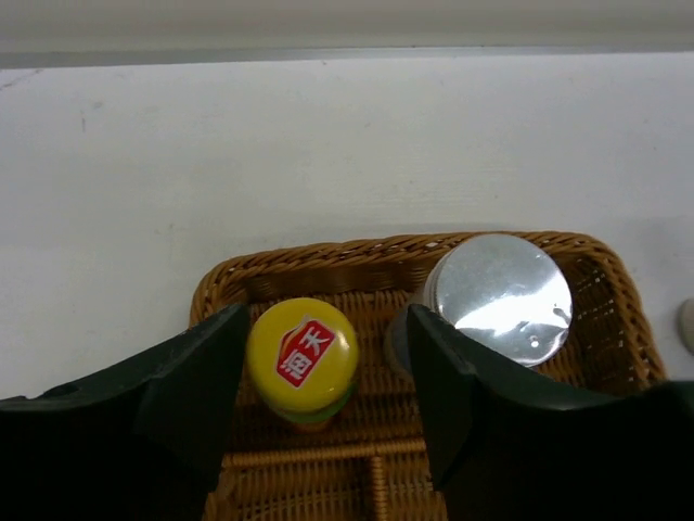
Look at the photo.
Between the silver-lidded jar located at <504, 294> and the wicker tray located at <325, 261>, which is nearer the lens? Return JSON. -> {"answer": "silver-lidded jar"}
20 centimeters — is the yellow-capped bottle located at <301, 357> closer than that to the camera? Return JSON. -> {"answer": true}
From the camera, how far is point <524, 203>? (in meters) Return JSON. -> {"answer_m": 0.370}
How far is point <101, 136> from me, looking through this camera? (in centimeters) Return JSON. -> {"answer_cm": 37.0}
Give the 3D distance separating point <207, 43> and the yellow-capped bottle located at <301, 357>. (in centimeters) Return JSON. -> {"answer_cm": 40.0}
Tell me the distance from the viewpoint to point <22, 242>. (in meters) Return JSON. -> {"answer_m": 0.333}
